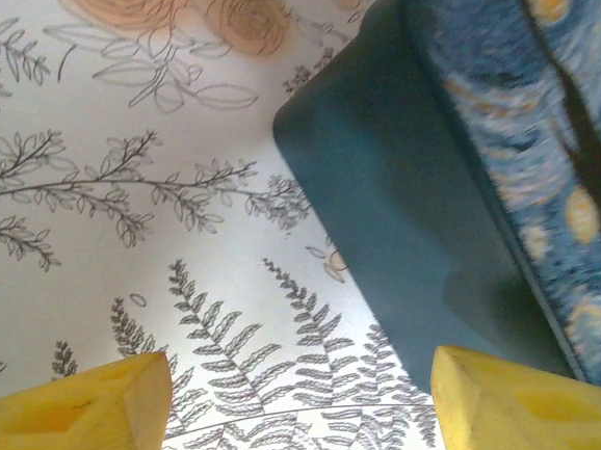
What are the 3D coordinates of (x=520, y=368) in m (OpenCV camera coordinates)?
(0.042, 0.028, 0.078)

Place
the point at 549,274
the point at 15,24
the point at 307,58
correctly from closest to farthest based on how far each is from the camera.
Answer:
the point at 549,274
the point at 15,24
the point at 307,58

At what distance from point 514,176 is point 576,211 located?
1.8 centimetres

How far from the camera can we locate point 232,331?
0.129 meters

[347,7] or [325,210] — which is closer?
[325,210]

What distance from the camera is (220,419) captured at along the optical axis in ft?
0.410

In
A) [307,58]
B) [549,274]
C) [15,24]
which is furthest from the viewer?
[307,58]

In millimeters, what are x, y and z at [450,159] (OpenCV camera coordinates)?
(29, -13, 80)

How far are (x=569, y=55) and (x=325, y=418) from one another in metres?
0.125

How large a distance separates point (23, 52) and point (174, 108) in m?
0.043

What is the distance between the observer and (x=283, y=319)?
13.6 cm

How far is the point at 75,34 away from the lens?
4.59 inches

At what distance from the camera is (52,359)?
0.355ft

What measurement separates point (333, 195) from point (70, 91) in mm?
83

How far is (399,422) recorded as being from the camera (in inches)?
5.95

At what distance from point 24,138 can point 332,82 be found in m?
0.086

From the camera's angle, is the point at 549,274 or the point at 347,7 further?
the point at 347,7

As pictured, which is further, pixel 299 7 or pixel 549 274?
pixel 299 7

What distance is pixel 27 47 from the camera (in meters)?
0.111

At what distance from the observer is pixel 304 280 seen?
140 mm

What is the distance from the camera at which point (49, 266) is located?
11.0 cm

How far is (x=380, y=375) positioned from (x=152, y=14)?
0.146 m

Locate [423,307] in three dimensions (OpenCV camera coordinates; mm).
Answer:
(36, 24, 118)
